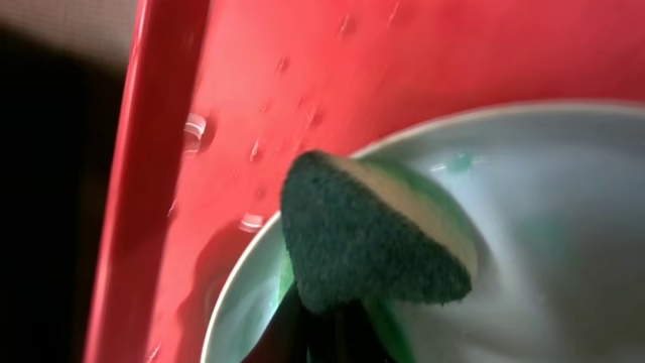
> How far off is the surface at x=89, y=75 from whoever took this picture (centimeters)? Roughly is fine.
around 12 centimeters
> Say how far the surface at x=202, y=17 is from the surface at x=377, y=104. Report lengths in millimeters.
around 63 millimeters
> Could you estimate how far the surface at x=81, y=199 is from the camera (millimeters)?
around 127 millimeters
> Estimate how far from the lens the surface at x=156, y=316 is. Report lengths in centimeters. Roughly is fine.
around 13 centimeters
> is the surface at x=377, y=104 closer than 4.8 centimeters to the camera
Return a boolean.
false
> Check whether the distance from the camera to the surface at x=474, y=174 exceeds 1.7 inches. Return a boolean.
true
